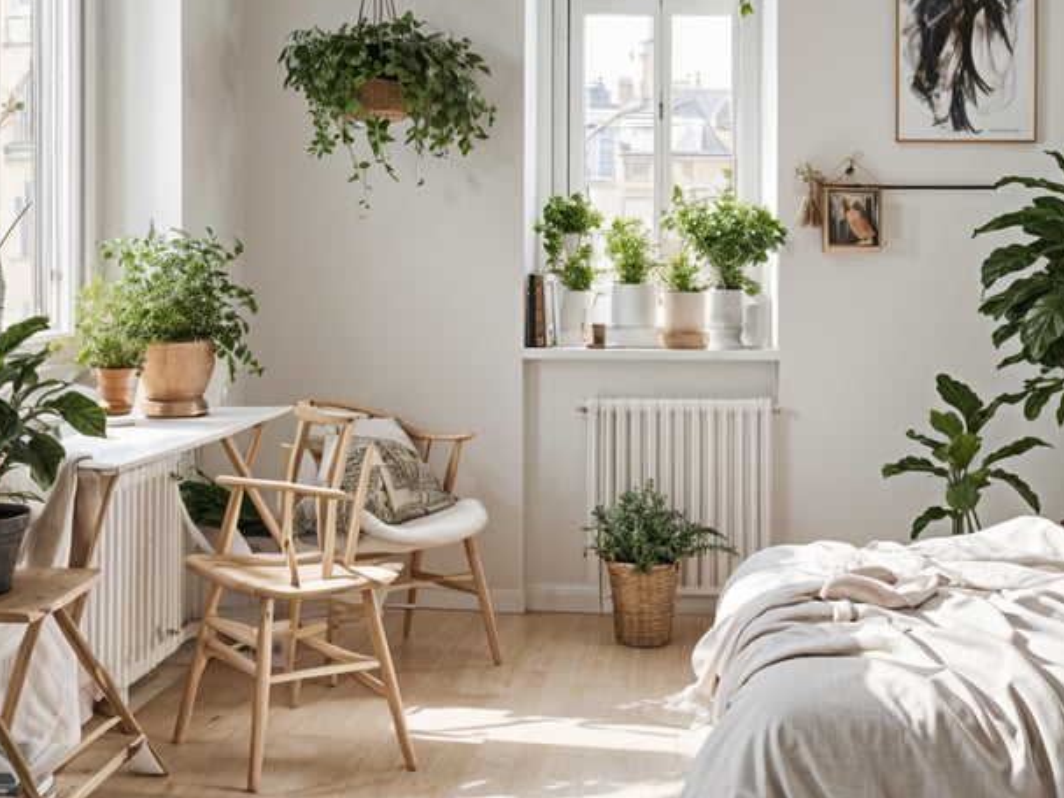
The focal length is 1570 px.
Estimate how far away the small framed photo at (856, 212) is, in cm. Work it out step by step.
Endpoints: (852, 183), (852, 250)
Actual size ≈ 22.3 cm
Apparent size = 250 - 183 = 67 px
Depth = focal length · actual size / apparent size = 1570 · 22.3 / 67 = 522.6 cm
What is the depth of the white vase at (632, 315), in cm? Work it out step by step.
Endpoints: (631, 283), (631, 347)
Actual size ≈ 21.9 cm
Apparent size = 347 - 283 = 64 px
Depth = focal length · actual size / apparent size = 1570 · 21.9 / 64 = 537.2 cm
